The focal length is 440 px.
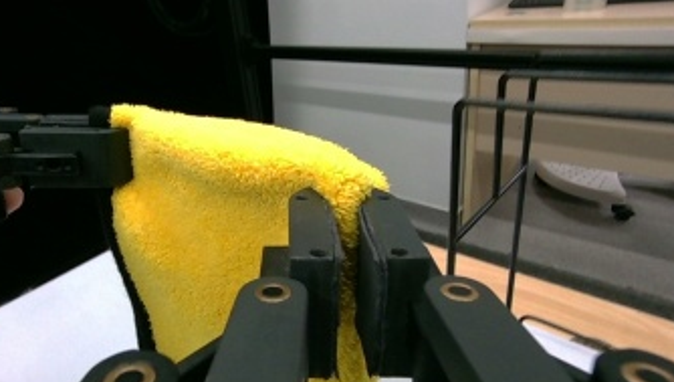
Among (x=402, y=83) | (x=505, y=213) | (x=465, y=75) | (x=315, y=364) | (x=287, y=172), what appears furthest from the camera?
(x=505, y=213)

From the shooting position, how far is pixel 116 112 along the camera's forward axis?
0.173 meters

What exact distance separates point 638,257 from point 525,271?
0.358 metres

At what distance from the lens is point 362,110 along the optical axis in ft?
5.574

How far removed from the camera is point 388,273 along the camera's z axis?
7.7 centimetres

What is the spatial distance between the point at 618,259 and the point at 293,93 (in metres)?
1.312

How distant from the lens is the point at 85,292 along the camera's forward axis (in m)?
0.513

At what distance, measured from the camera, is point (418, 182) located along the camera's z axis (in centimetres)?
169.4

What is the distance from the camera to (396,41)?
1490 millimetres

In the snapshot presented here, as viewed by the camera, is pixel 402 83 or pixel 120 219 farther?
pixel 402 83

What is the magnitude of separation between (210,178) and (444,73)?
4.686 feet

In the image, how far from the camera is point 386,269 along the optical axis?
0.252 feet

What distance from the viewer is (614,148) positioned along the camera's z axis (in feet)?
4.281

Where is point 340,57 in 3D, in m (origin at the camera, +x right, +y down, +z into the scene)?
(0.006, -0.392, 1.296)

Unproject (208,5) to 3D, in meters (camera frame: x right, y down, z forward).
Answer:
(-0.452, -0.655, 1.510)

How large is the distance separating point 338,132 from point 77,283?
137.3cm

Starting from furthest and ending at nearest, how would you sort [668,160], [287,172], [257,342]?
[668,160]
[287,172]
[257,342]

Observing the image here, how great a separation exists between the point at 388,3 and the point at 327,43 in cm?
29.1

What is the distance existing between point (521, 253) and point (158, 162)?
1555 mm

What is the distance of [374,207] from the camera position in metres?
0.098

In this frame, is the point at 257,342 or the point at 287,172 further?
the point at 287,172

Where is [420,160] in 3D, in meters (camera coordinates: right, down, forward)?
(0.304, -0.112, 1.649)
